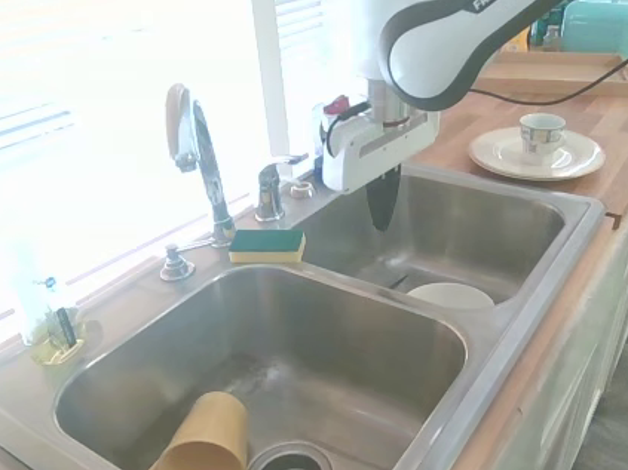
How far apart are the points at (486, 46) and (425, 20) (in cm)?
5.8
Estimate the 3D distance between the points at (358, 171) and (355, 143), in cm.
3.8
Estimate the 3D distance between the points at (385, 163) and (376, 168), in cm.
1.8
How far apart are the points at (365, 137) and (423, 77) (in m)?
0.153
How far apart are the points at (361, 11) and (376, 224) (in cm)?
28.6
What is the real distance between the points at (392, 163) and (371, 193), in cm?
5.3
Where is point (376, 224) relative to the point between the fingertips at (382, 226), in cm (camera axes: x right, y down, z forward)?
-0.8, -0.2, -0.6
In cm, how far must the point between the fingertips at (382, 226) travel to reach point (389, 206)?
3.7
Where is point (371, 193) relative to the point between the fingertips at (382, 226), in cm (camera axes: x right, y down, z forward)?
-1.4, -4.0, -4.4
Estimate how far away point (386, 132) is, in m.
0.707
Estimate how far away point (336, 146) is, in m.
0.658
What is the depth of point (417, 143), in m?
0.766
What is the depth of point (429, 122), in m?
0.770
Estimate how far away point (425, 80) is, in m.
0.532
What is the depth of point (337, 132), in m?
0.652
